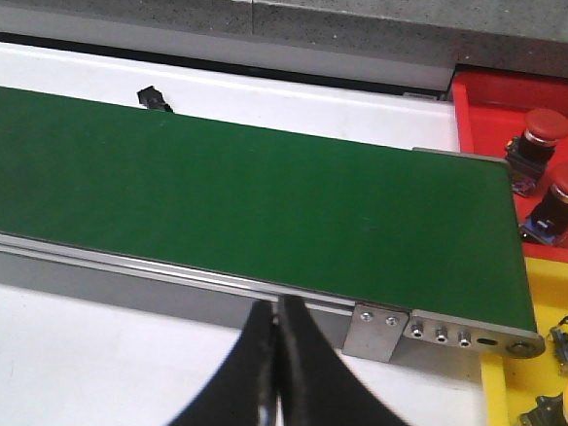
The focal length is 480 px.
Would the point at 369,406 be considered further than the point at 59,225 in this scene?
No

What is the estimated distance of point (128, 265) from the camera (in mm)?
315

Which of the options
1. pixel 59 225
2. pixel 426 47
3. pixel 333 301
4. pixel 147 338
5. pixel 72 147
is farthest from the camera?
pixel 426 47

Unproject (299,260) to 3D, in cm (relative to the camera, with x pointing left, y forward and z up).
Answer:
(-1.0, 31.7, -3.1)

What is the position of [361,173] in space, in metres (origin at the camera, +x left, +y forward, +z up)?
(-0.060, 0.374, 0.031)

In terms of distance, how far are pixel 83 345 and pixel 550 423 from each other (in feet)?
0.998

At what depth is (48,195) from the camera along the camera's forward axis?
342 millimetres

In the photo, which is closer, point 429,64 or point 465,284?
point 465,284

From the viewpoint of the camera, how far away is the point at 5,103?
409 mm

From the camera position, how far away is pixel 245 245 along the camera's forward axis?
322 mm

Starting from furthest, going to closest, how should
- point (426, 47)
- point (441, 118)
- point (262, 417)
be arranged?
point (441, 118), point (426, 47), point (262, 417)

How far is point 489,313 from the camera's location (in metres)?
0.297

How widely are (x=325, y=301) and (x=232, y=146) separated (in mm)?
153

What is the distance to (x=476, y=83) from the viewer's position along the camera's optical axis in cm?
52.4

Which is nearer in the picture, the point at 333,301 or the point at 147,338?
the point at 333,301

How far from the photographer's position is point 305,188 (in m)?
0.360

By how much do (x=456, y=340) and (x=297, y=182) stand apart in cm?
15.4

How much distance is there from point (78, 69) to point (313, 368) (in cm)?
57.9

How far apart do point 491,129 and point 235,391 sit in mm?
515

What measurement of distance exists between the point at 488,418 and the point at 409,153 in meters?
0.198

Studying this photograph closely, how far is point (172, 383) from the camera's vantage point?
32.9cm

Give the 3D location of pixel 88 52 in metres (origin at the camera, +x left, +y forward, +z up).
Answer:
(0.244, 0.592, 0.201)

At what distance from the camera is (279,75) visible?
1.876 ft
